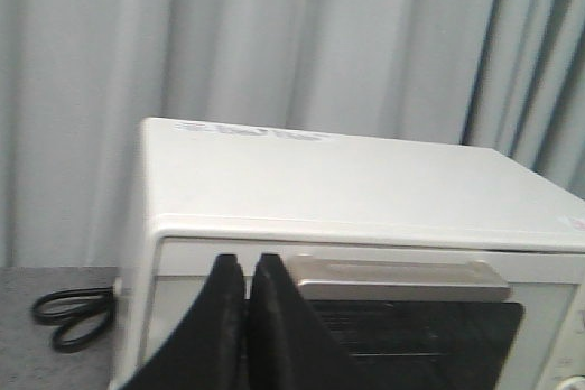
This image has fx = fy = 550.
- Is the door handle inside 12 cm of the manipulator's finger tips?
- no
